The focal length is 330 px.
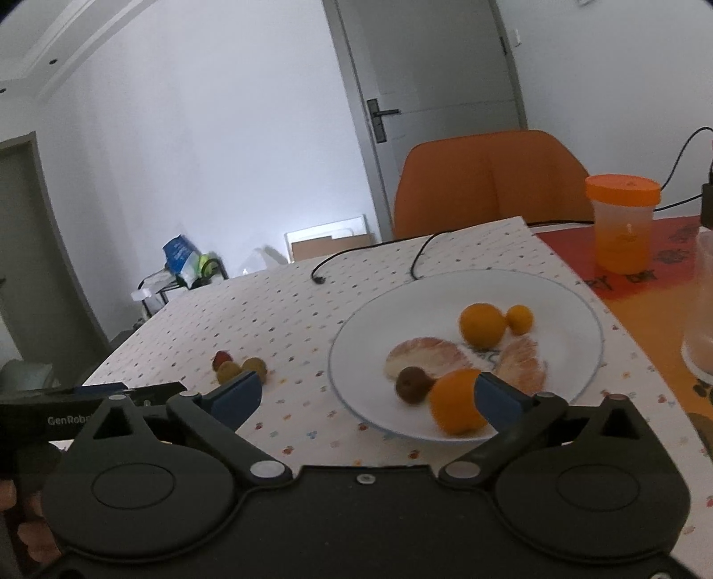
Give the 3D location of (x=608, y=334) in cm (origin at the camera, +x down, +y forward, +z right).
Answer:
(3.2, 22.6, 20.3)

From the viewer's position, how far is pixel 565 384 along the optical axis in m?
0.18

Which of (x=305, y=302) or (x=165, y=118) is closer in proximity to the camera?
(x=305, y=302)

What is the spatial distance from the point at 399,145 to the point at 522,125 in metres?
0.66

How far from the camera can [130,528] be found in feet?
0.11

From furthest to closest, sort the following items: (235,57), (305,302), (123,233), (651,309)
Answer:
(123,233) → (235,57) → (305,302) → (651,309)

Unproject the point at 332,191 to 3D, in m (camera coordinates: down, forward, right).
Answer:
(-0.555, 1.700, -0.185)

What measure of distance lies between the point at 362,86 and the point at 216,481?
174.7 cm

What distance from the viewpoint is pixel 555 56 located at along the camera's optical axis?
0.88 m

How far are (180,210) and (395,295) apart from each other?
1969mm

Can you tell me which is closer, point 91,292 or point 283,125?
point 283,125

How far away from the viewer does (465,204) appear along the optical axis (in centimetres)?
69.0

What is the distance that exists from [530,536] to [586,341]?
0.21 m

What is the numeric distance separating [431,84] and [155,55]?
1678mm

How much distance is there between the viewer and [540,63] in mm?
1019

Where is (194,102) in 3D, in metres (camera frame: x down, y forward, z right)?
(-1.113, 1.487, -0.992)

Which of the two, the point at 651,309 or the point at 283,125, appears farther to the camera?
the point at 283,125

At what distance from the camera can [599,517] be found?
0.118 feet

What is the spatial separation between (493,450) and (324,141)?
1.75 metres

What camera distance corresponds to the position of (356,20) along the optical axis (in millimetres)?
1251

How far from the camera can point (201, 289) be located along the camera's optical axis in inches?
24.53

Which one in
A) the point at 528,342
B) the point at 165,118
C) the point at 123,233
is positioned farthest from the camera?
the point at 123,233

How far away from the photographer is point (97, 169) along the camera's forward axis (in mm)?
1667
